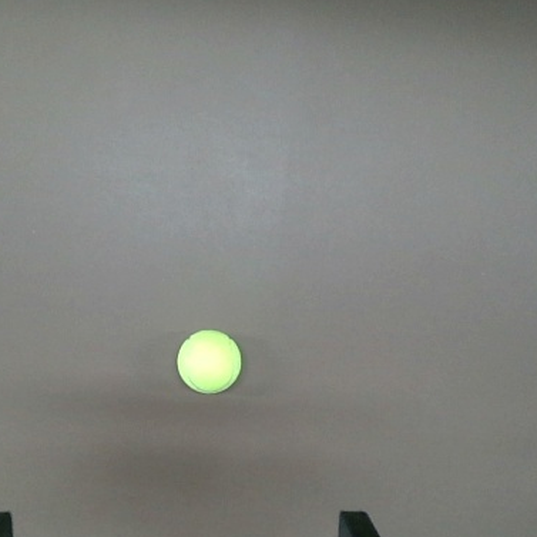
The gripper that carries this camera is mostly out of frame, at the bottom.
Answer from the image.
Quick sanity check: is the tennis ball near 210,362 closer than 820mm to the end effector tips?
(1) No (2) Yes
2

